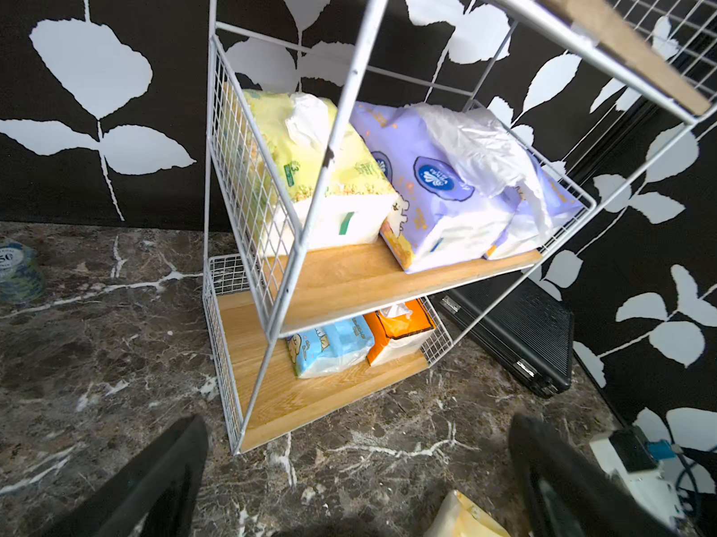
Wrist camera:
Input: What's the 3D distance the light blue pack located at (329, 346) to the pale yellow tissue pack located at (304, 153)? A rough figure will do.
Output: ~254 mm
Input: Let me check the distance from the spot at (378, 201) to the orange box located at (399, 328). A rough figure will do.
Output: ~249 mm
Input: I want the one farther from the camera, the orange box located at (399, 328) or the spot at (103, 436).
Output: the orange box located at (399, 328)
